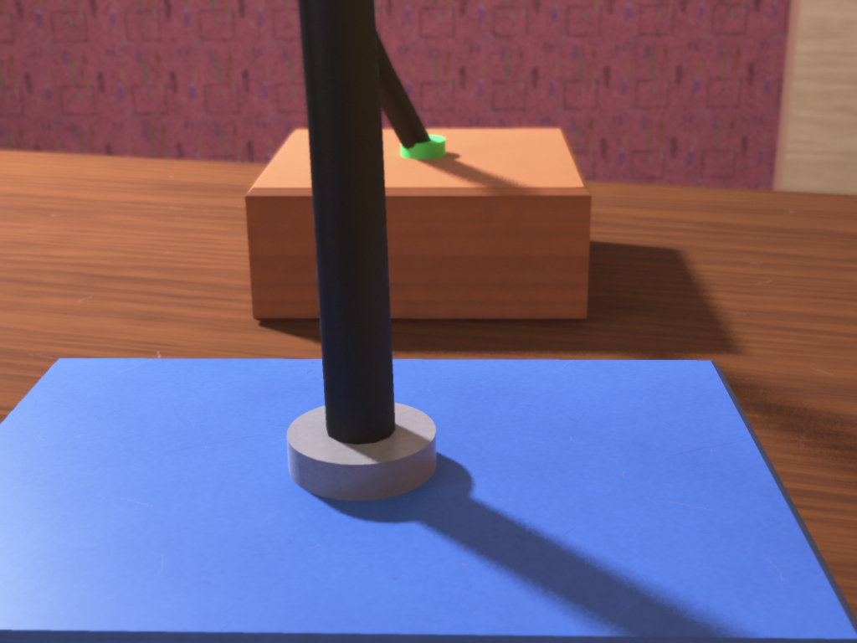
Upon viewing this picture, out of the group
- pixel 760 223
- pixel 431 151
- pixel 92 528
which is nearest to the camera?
pixel 92 528

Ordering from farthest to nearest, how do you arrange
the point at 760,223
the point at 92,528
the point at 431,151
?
the point at 760,223 > the point at 431,151 > the point at 92,528

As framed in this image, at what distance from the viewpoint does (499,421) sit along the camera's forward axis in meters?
0.163

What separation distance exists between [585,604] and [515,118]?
10.107 ft

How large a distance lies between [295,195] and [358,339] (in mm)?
187

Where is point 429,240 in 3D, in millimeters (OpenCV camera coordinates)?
(0, -23, 326)

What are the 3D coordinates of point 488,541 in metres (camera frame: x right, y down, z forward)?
(0.007, 0.026, 0.133)

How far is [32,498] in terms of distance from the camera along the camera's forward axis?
14.3cm

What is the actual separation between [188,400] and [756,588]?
8.8 centimetres

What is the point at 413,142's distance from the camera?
35.5 cm

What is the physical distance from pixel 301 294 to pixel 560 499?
200 mm

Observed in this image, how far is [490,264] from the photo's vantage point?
327 millimetres

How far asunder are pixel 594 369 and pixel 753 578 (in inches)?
2.38

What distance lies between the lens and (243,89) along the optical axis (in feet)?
10.170

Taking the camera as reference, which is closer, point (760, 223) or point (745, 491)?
point (745, 491)

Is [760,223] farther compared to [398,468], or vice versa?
[760,223]

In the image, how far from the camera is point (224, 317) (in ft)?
1.121

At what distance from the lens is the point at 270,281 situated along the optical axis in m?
0.331

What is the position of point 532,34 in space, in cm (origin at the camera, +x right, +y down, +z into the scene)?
(27.9, -76.7, 306.1)

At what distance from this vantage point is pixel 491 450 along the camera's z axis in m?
0.155

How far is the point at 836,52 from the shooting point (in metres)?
1.408

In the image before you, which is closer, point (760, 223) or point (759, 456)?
point (759, 456)

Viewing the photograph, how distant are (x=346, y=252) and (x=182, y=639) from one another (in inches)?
1.92
